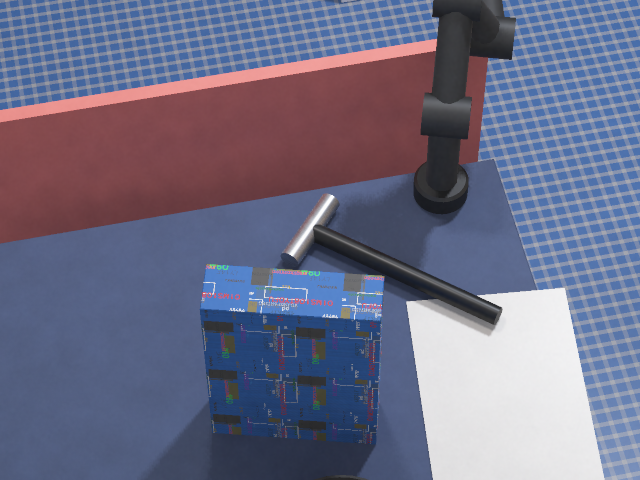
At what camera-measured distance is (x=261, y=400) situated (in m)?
2.309

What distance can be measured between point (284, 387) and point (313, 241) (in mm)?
305

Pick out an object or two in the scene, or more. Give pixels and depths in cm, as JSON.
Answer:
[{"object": "hammer", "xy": [380, 262], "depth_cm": 249.9}]

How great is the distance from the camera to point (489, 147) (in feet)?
12.441

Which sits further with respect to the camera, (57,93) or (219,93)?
(57,93)

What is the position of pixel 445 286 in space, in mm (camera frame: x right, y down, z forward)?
(161, 59, 2475)

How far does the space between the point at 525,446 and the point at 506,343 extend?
149 mm

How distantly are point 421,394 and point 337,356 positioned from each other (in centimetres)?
23.4

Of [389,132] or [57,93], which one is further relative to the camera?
[57,93]

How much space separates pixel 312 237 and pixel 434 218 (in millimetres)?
170

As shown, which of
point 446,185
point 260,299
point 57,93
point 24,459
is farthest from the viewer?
point 57,93

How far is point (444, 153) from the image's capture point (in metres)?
2.486

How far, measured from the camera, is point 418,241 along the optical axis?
2549 millimetres

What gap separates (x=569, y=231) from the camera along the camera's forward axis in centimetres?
367.5

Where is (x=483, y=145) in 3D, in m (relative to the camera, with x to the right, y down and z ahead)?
(0.321, -0.185, 3.795)

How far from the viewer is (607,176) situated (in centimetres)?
375.0

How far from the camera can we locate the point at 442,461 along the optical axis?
2.358 meters

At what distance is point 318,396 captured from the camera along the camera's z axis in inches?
90.15
